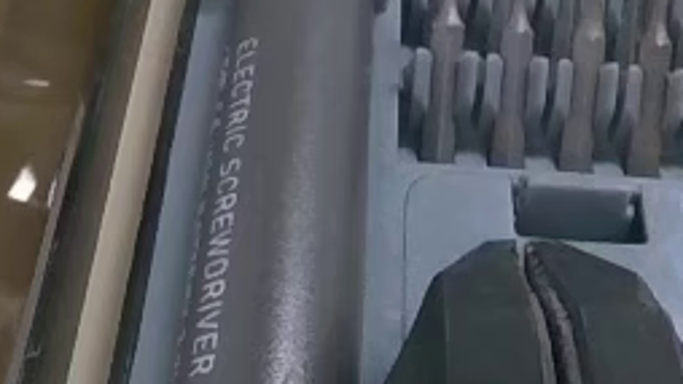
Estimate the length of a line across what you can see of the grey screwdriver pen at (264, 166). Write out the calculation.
Real size ≈ 1.6 cm
Edges: (209, 158), (363, 183)
Size in pixels = √((363 - 209)² + (183 - 158)²) = 156 px
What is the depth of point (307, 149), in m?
0.107
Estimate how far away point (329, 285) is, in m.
0.098
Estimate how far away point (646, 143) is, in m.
0.121
